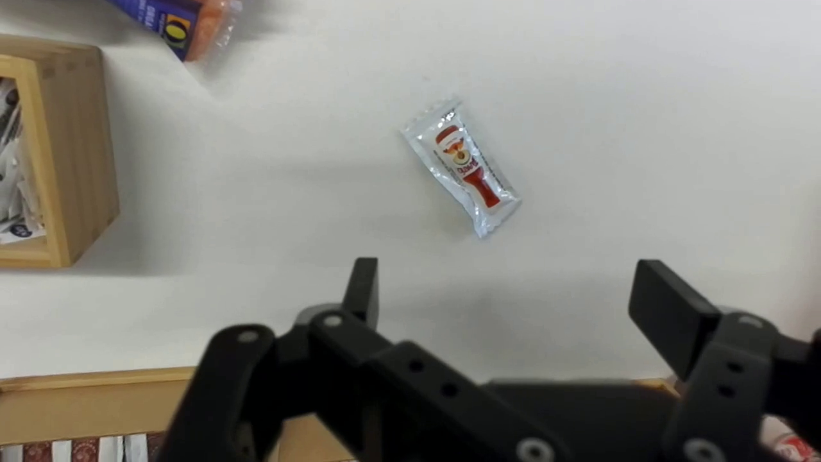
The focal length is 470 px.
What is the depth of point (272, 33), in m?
0.245
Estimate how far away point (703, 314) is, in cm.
12.4
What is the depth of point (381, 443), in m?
0.099
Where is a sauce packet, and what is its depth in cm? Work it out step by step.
Location: (463, 167)
Edges: (441, 183), (484, 153)
Span in the image = sqrt((484 - 441)^2 + (183 - 153)^2) = 52 px
Real span ≈ 3.3 cm
Distance from the camera = focal length * real span / span in the image = 470 * 3.3 / 52 = 29.8 cm
